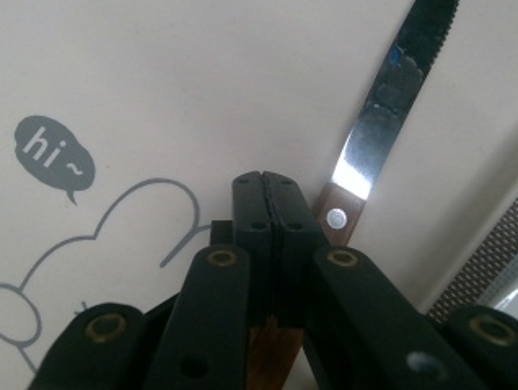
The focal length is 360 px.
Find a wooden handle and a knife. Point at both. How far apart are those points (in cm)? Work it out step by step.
Wooden handle: pixel (339, 206), depth ~ 10.9 cm
Knife: pixel (414, 51), depth ~ 11.8 cm
Offset in the image plane ~ 5.8 cm
Depth offset = 11.8 - 10.9 = 0.9 cm
Distance = sqrt(offset in the image plane**2 + depth offset**2) = sqrt(5.8**2 + 0.9**2) = 5.9 cm
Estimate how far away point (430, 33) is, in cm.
11.9
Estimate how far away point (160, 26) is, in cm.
12.3
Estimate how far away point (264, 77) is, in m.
0.119
